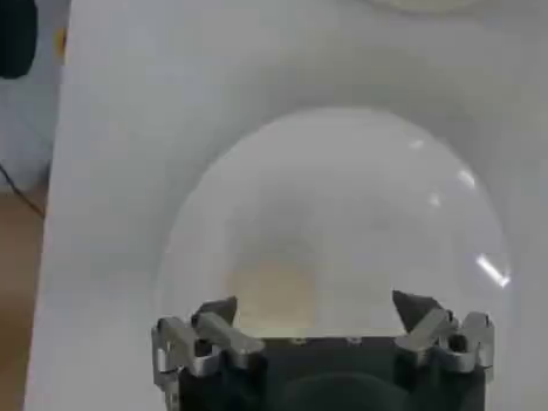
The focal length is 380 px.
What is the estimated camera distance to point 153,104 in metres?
0.32

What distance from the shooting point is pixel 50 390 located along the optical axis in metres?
0.29

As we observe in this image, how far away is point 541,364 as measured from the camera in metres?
0.36

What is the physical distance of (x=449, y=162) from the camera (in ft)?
1.08

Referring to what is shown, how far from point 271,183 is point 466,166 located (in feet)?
0.57

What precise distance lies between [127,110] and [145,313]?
162mm

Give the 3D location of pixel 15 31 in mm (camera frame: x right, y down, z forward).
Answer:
(-489, -331, 755)

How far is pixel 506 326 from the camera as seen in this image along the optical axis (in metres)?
0.35

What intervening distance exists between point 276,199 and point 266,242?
0.123 ft

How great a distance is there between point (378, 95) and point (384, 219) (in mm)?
114

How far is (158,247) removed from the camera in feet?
1.02

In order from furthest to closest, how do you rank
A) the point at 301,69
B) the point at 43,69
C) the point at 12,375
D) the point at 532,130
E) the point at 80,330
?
the point at 12,375
the point at 43,69
the point at 532,130
the point at 301,69
the point at 80,330

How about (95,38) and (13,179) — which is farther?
(13,179)

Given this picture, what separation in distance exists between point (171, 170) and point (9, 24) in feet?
2.23

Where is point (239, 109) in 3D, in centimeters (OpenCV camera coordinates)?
(-2.9, -8.1, 32.7)

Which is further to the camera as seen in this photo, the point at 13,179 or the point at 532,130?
the point at 13,179

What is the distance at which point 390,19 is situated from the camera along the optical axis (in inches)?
13.87

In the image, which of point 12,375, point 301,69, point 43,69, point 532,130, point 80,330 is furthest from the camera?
point 12,375

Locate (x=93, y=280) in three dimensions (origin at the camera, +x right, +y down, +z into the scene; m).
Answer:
(-0.140, 0.058, 0.303)

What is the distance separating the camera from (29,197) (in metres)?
0.84

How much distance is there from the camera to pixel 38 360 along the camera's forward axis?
11.61 inches

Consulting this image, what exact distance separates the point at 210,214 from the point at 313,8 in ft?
0.67

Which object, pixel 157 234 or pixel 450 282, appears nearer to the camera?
pixel 157 234
